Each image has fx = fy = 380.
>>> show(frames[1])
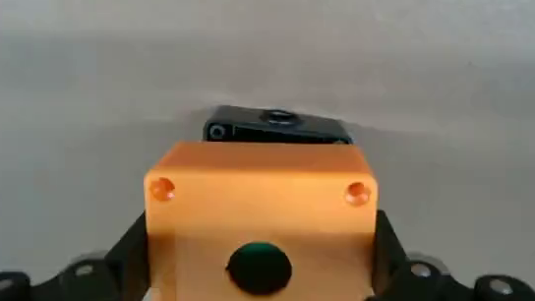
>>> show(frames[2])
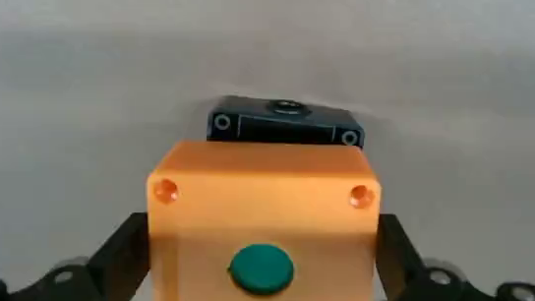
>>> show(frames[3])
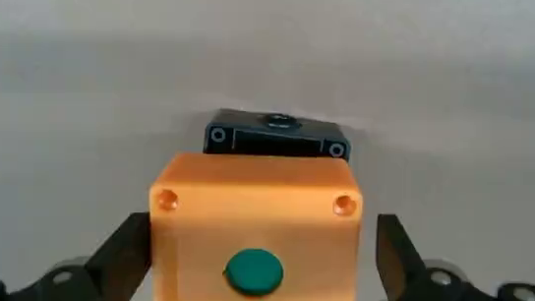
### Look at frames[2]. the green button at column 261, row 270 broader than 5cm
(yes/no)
No.

